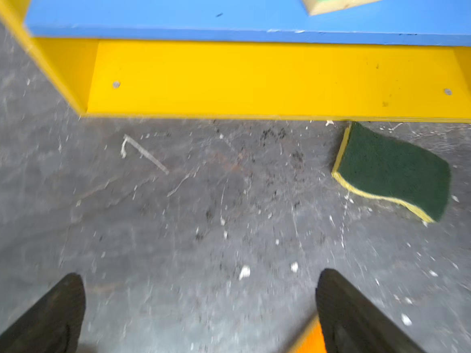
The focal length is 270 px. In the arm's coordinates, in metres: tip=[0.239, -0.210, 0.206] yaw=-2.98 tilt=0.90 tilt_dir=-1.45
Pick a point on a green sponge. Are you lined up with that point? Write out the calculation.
Green sponge: at (383, 168)
Where the gripper would land, going straight down: (189, 280)
Gap right in the image ≈ 0.210 m
Gap up in the image ≈ 0.101 m
Image right, in the arm's axes = (cos(yaw), sin(yaw)) = (cos(-2.98), sin(-2.98)) = (-0.987, -0.161)
Image up, in the arm's axes = (-sin(yaw), cos(yaw)) = (0.161, -0.987)
Move = gap right × image right + gap up × image up = 0.210 × (-0.987, -0.161) + 0.101 × (0.161, -0.987) = (-0.191, -0.133) m
Goal = tip + move = (0.239, -0.210) + (-0.191, -0.133) = (0.048, -0.343) m
Length of the move = √((-0.191)² + (-0.133)²) = 0.233 m
Lined up (within 0.02 m)? 0.233 ≥ 0.02, so no
